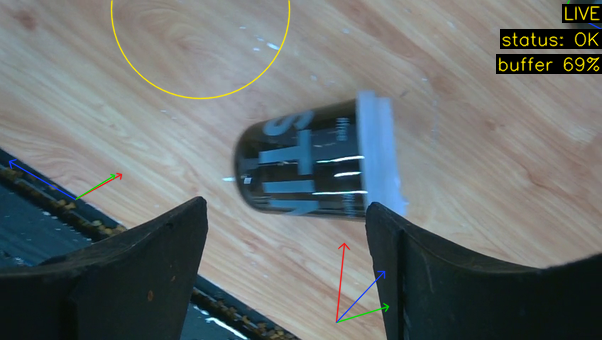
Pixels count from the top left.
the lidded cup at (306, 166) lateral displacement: Right 0.4 in
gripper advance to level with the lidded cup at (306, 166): 1.2 in
